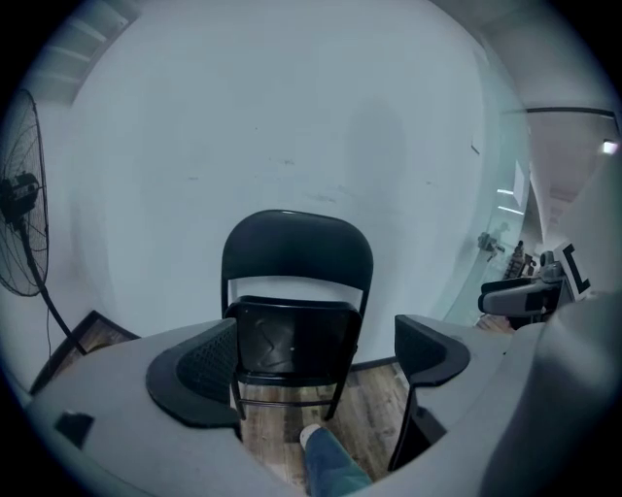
How big is the depth gap between the surface at (x=429, y=308) and the surface at (x=362, y=132)? Give it in centimetres.
Answer:
32.3 cm
Compute the depth of the surface at (x=286, y=327) in camera coordinates. Give it in centimetres.
Answer:
40.6 cm
What distance is the surface at (x=283, y=214) from the camera at? Give it in centimetres.
Answer:
37.4 cm
Using depth, how far is the surface at (x=431, y=308) from the surface at (x=286, y=327)? Give it in centimetres.
Answer:
80.3 cm
What's the camera depth reading for the surface at (x=383, y=327)? Give it in centimetres.
Answer:
64.9 cm
Which has more distance from the camera: the surface at (x=431, y=308) or the surface at (x=412, y=273)?
Answer:
The surface at (x=431, y=308)
